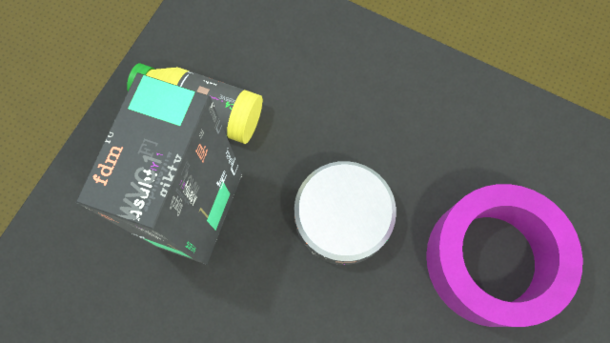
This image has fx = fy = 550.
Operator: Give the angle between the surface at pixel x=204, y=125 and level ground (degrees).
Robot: 90
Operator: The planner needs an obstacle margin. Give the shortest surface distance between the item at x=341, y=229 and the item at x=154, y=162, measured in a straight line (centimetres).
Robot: 5.6
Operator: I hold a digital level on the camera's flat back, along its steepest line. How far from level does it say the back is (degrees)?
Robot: 16
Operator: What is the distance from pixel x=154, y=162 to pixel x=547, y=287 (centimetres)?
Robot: 31.2
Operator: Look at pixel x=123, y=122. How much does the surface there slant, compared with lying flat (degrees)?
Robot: 0
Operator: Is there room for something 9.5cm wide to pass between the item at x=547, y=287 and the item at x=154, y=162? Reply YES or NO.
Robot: YES
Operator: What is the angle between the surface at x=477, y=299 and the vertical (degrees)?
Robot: 90
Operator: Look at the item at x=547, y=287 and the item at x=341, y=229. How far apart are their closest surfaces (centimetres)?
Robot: 3.5
